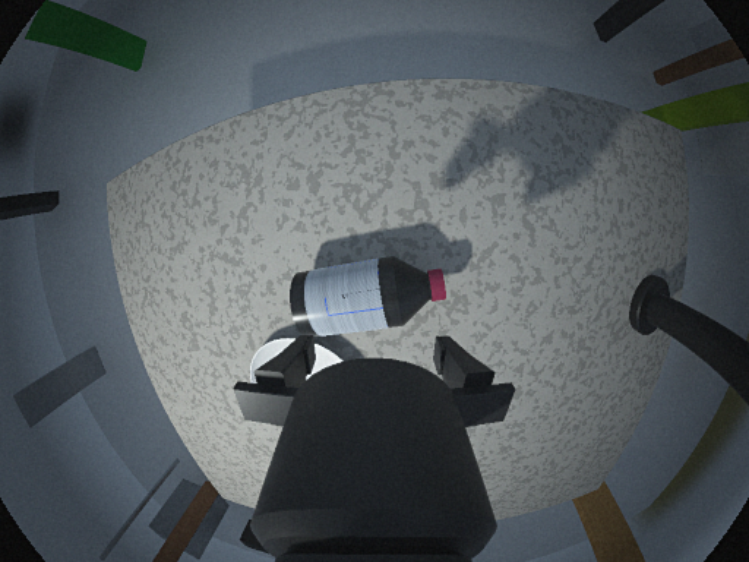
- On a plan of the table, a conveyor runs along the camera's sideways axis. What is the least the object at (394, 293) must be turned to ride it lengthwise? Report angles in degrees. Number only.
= 11
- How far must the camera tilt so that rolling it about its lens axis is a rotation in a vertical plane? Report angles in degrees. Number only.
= 74
